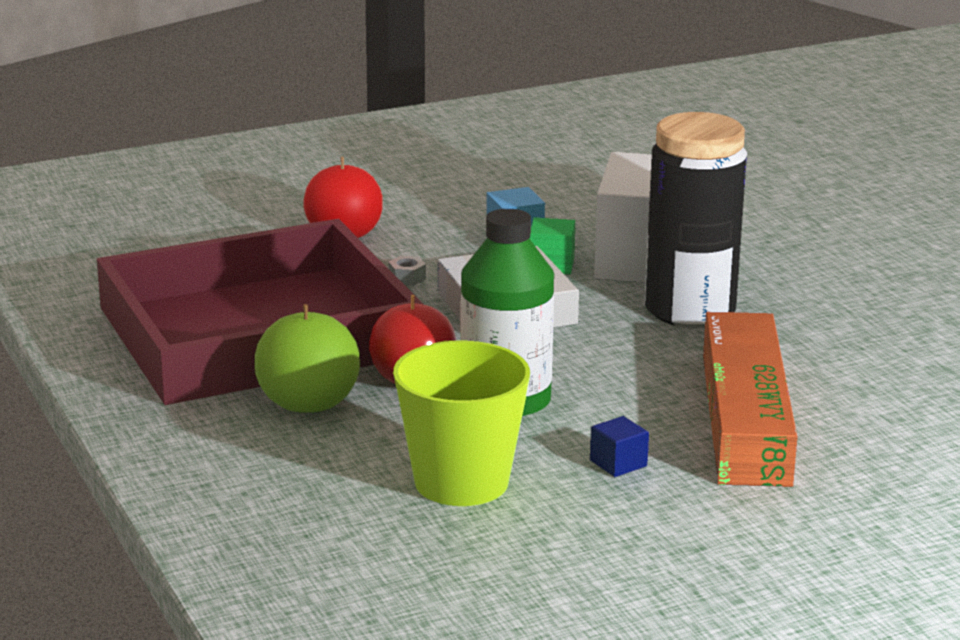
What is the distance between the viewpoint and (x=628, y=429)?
1.308 m

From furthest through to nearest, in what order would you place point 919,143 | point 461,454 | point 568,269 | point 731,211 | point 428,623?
point 919,143 → point 568,269 → point 731,211 → point 461,454 → point 428,623

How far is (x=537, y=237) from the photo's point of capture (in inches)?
62.24

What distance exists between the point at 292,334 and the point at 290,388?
0.036 metres

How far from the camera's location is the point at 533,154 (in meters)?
1.829

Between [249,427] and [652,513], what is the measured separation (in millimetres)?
284

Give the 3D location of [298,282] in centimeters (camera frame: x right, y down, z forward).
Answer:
(-14.0, -2.9, 156.7)

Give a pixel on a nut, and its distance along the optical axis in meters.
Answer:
(408, 269), 1.565 meters

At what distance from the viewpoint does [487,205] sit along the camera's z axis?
1651mm

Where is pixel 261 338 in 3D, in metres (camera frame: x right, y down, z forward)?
(-0.148, 0.013, 1.370)

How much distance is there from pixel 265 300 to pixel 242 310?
2.4 cm

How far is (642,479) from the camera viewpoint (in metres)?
1.304

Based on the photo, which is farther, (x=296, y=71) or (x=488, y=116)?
(x=296, y=71)

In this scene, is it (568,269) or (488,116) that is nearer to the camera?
(568,269)

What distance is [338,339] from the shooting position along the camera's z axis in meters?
1.357

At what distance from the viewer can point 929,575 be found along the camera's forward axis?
3.950ft

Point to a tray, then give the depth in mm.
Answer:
(238, 301), 1535 mm

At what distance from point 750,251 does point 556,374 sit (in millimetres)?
275

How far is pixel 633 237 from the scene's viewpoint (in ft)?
5.129
